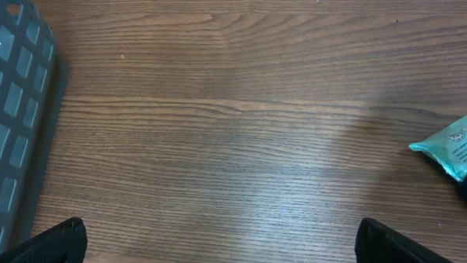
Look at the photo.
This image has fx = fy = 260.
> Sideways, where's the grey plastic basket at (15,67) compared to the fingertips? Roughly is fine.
left: 6 in
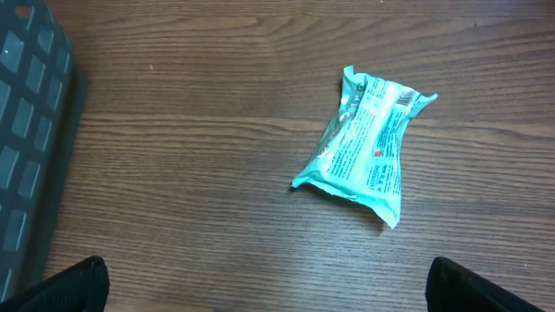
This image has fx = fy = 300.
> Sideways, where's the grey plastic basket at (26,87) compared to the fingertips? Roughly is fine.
left: 6 in
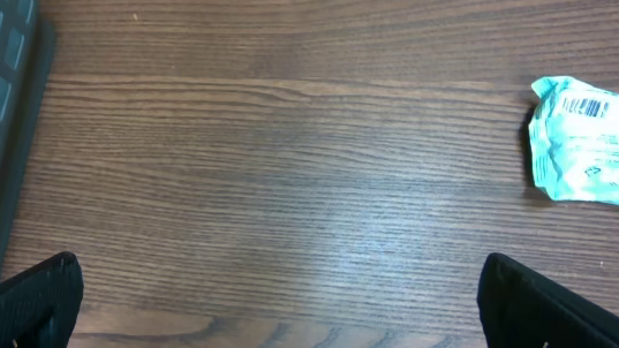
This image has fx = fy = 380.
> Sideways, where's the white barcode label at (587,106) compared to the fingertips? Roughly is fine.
right: 8 in
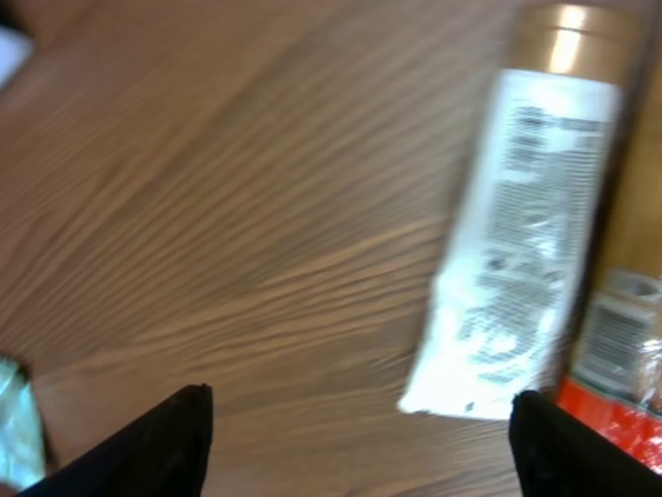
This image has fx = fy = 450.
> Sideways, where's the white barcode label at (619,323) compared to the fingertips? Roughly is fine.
right: 5 in
